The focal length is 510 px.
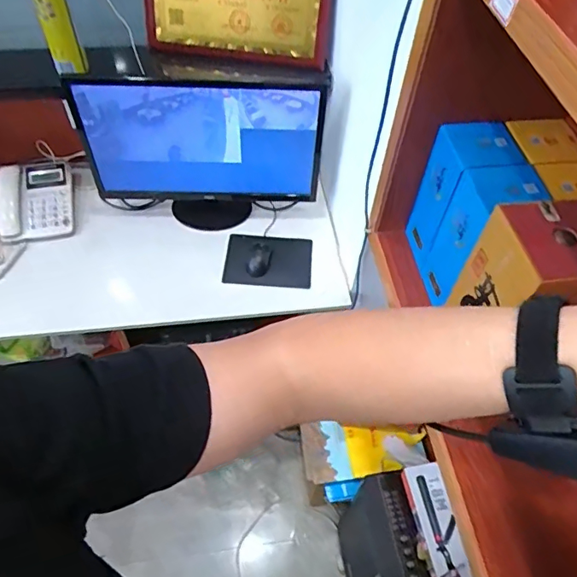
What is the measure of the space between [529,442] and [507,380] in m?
0.056

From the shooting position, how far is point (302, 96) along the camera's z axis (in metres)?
1.109

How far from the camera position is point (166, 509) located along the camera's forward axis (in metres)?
1.671

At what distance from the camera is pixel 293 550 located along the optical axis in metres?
1.656

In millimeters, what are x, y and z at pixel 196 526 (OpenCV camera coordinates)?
(-300, 777, 1672)

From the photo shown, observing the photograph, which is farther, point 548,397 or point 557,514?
point 557,514

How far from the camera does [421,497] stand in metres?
1.123

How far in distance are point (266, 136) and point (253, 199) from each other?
201mm

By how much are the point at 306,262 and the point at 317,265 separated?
0.222 meters

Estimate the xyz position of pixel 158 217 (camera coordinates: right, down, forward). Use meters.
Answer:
(-0.370, -0.203, 1.455)

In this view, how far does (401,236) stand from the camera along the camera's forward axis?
96.2cm

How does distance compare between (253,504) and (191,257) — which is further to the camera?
(253,504)

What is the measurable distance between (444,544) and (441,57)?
0.920 m

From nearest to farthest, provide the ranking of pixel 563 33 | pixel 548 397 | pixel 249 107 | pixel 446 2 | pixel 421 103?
pixel 548 397
pixel 563 33
pixel 446 2
pixel 421 103
pixel 249 107

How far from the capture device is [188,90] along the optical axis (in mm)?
1140

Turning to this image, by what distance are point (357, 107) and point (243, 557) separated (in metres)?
1.410

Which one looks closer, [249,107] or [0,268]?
[249,107]

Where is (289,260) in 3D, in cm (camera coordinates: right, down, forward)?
(0.3, -6.6, 122.5)

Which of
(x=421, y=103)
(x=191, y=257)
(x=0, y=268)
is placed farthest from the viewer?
(x=191, y=257)

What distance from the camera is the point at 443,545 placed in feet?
3.448

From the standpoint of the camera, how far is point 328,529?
165.9 centimetres

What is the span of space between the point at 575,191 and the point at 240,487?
139.9cm

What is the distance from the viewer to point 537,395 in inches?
10.78
